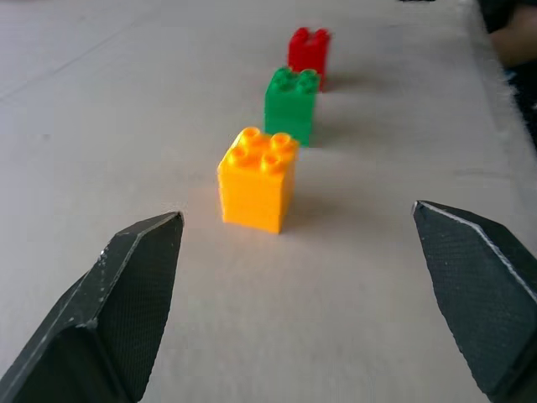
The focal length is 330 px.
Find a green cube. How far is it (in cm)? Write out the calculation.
Location: (291, 91)
Edges: (265, 101), (314, 108)
Apparent span = √((314 − 265)² + (108 − 101)²) = 49 px
Real span ≈ 3.1 cm
Depth = focal length × real span / apparent span = 330 × 3.1 / 49 = 20.9 cm
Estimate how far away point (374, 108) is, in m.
0.25
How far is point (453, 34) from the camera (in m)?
0.37
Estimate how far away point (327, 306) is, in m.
0.14
